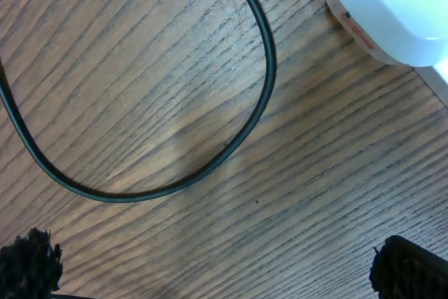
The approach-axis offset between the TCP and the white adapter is 29 mm.
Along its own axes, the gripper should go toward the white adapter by 63 mm to the right and 64 mm up.
